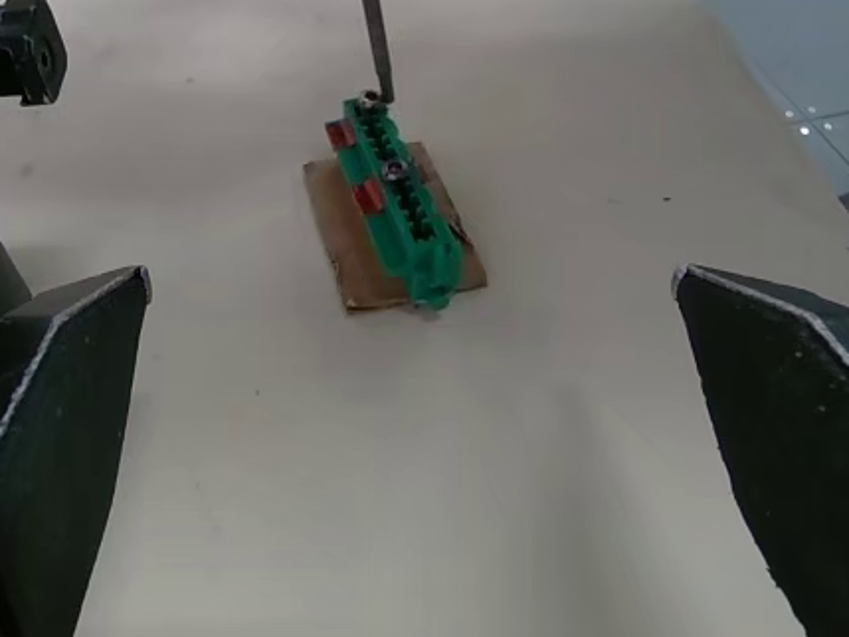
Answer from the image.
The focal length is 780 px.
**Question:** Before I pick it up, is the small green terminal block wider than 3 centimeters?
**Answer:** No

